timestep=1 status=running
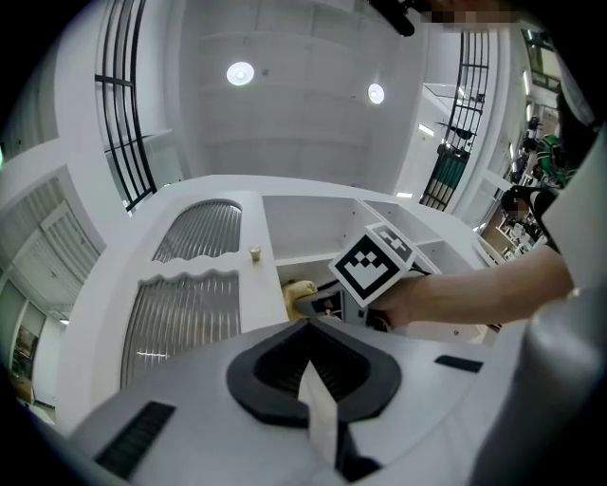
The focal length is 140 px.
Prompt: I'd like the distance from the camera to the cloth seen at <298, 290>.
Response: 24.7 cm

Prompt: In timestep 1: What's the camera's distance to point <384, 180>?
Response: 378.9 cm

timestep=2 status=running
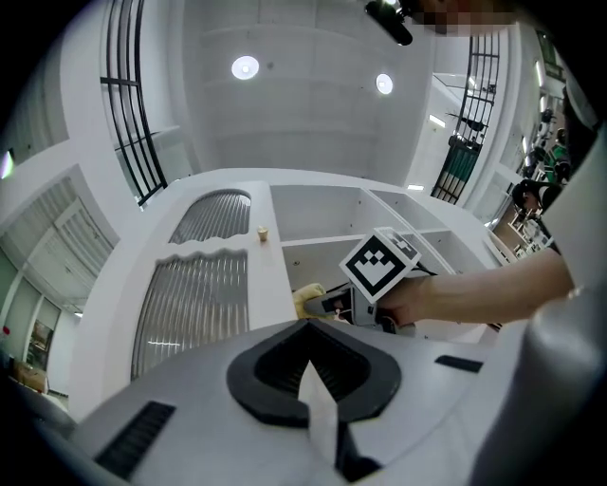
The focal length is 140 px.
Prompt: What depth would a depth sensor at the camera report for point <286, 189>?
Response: 51.1 cm

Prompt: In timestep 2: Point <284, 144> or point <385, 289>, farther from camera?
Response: point <284, 144>

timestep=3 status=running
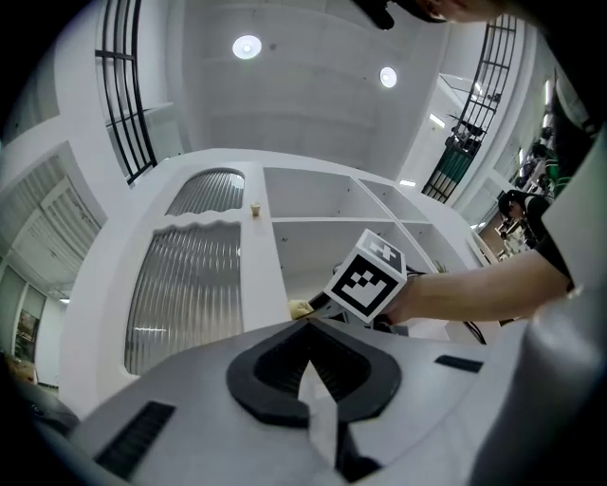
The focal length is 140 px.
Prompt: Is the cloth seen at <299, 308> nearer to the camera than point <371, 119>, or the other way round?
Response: the cloth seen at <299, 308>

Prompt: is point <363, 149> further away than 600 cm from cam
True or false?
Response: false

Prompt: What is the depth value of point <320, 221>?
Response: 33.1 cm

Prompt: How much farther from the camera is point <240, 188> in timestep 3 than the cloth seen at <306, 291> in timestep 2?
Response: 8.3 cm

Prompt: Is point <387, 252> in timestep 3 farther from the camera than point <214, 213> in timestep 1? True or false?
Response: false

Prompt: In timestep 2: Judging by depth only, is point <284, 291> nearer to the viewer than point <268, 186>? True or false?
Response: true

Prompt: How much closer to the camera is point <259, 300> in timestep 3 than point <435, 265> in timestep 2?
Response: 13.2 cm

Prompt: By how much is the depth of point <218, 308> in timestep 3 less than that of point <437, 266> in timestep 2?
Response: 14.1 cm

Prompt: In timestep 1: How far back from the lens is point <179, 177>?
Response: 244.5 cm

